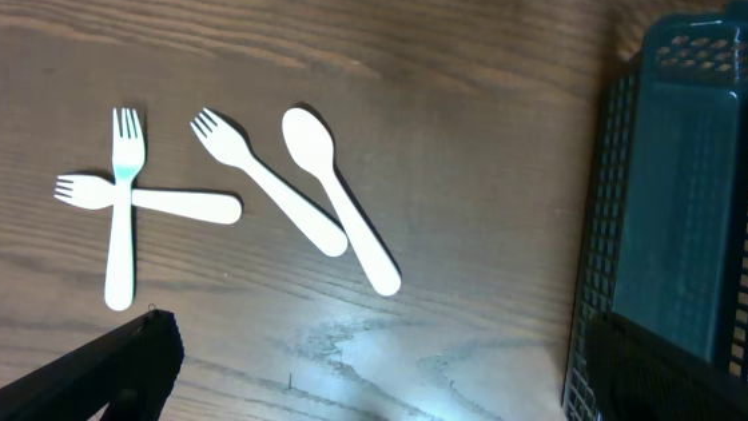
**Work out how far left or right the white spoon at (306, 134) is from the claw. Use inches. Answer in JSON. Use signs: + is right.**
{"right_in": -2.1}

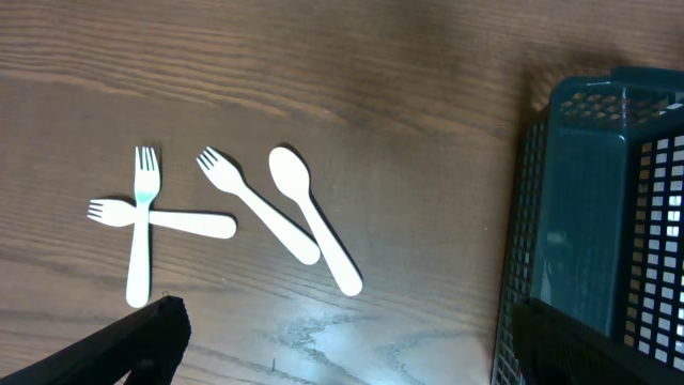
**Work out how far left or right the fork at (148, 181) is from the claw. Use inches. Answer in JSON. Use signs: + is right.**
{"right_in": -7.9}

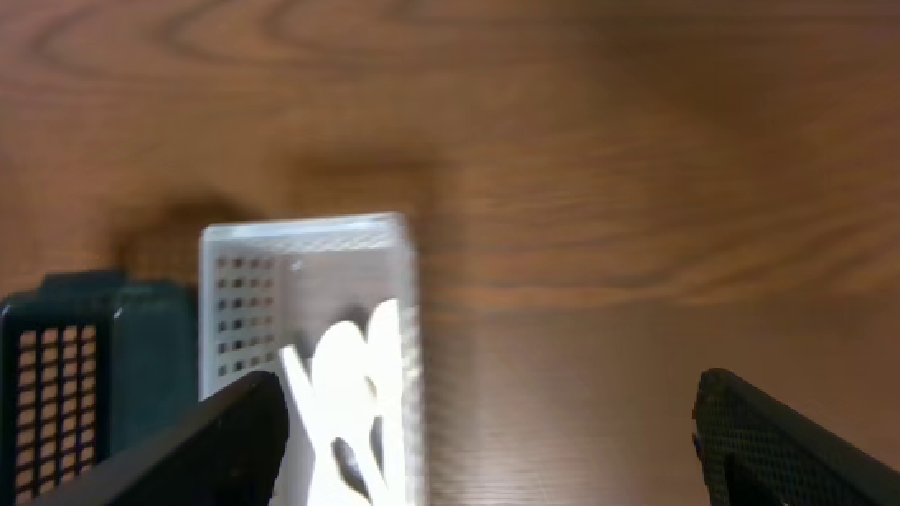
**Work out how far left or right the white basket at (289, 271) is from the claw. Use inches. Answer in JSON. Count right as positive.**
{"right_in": -5.7}

